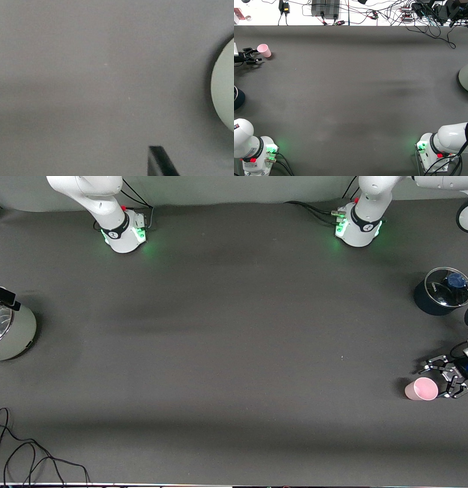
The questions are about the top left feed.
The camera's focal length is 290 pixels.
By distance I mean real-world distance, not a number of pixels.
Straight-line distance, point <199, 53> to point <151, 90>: 0.119 metres.
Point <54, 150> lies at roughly 0.625 metres from the camera.
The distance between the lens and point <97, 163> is 0.646 metres.
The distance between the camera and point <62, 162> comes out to 0.636 metres.
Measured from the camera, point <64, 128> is 0.612 metres away.
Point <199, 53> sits 0.599 metres from the camera.
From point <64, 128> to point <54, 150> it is 0.056 metres.
